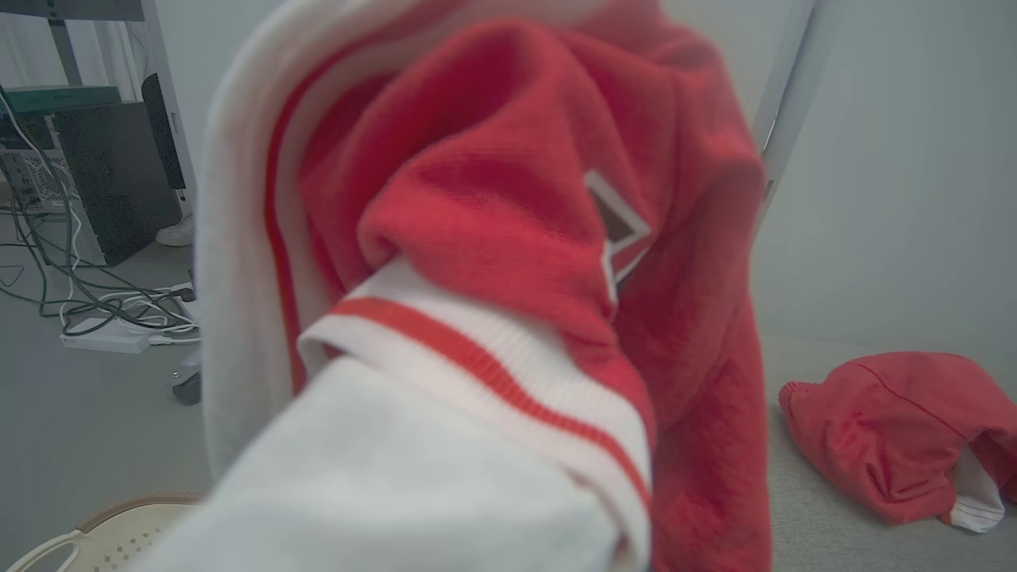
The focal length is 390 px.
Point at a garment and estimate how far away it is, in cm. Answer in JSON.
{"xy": [902, 426], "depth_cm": 22.5}
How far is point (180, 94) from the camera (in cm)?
62.8
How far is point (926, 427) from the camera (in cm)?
21.4
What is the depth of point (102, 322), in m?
0.875
